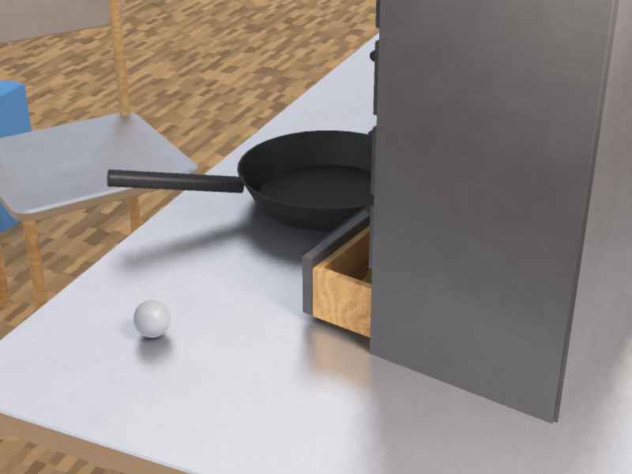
[request] Say whether the point at (130, 322) is located less than 200 cm from the camera that shot this.
[reply] Yes.
[request] Say whether the ball at (152, 318) is located less than 59 cm from the camera that shot this.
[reply] No.
[request] Say whether the pan at (286, 178) is located less than 90 cm from the camera that shot this.
[reply] No.
[request] Say whether the point at (626, 268) is located less than 70 cm from the camera that shot this.
[reply] No.
[request] Say whether the point at (470, 378) is located less than 60 cm from the camera that shot this.
[reply] No.
[request] Say whether the point at (490, 344) is located less than 50 cm from the camera that shot this.
[reply] No.
[request] At what distance from the camera does the point at (136, 432) appear (centimetres)? Reply in plain English.
[reply] Roughly 96.3 cm from the viewpoint.
